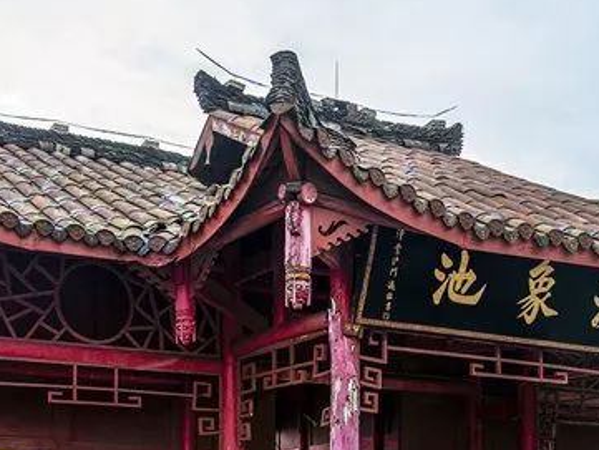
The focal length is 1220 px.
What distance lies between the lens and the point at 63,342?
10363 mm

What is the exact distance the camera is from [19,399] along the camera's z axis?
10.8m

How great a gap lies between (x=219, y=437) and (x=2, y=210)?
3.18m

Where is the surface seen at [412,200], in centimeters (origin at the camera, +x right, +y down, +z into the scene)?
(81, -18, 895)

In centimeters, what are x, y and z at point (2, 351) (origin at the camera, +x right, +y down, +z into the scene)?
(-247, 105, 1003)

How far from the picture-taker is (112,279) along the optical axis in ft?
36.3

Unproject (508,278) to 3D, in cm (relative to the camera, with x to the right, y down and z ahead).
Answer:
(172, 44, 1016)

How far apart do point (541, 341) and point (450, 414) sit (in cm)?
284

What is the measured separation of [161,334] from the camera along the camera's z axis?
36.1 ft

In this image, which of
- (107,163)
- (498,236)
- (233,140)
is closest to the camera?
(498,236)

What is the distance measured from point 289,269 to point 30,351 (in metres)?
2.78

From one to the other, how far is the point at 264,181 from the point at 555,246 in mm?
2371

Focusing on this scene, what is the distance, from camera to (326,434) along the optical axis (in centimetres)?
1414

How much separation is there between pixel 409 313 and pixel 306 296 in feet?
4.73

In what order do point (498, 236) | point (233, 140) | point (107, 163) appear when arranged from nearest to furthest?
point (498, 236), point (233, 140), point (107, 163)

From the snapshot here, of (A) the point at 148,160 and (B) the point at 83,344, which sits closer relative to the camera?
(B) the point at 83,344

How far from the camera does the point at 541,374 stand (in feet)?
36.2

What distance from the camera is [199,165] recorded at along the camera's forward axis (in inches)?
475

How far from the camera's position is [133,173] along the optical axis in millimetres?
12947

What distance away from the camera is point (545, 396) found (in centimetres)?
1318

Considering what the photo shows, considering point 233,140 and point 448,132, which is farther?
point 448,132

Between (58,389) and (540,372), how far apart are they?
4.28 m

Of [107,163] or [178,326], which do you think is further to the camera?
[107,163]
